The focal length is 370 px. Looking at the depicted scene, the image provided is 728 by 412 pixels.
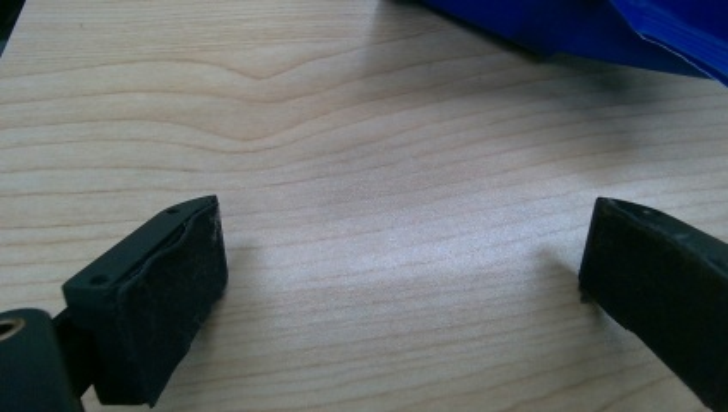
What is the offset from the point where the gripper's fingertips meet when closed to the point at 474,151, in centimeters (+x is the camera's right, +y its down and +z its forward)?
(2.4, -2.3, 0.0)

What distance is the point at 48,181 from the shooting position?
0.358 feet

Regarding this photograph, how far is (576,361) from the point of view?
0.286ft

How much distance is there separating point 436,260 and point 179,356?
6.3 centimetres

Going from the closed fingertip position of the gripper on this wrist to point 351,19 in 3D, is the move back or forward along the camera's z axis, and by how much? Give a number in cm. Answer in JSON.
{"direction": "forward", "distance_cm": 2.5}

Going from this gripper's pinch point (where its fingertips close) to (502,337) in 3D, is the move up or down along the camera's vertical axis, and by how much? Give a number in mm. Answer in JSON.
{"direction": "down", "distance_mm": 25}

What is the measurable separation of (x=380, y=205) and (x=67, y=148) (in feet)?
0.32

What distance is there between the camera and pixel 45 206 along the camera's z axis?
0.11 m

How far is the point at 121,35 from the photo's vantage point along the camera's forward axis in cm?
13.5

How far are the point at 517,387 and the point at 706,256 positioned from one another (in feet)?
0.15

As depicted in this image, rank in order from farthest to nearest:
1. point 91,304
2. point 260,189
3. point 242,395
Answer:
point 260,189, point 242,395, point 91,304

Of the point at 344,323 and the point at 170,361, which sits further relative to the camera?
the point at 344,323

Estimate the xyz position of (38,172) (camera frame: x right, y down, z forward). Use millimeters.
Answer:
(-97, -10, 110)

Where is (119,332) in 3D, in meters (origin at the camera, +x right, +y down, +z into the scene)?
(-0.035, 0.019, 0.054)

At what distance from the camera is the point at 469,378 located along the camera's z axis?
8.6 centimetres

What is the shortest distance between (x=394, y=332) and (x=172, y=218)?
0.06m

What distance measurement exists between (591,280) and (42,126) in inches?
6.55

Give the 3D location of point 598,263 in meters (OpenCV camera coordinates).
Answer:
(0.053, 0.013, 0.082)

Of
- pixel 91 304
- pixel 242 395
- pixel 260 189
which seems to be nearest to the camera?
pixel 91 304

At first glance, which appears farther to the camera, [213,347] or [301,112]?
[301,112]

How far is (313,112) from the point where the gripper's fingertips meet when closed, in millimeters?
45

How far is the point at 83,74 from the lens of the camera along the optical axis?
12.7 cm

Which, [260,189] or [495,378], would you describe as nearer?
[495,378]

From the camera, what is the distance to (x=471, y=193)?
107mm

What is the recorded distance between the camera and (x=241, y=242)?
101 mm

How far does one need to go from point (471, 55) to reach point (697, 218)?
83mm

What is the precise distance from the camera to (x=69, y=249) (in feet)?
0.33
